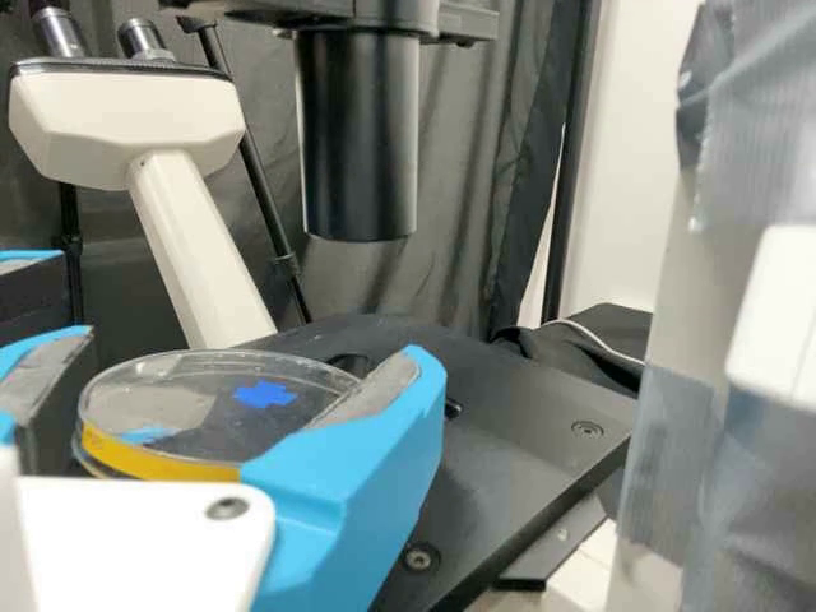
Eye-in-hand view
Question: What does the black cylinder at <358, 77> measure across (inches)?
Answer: Best guess: 1.7 inches.

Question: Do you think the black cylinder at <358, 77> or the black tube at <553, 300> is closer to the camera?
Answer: That's the black cylinder.

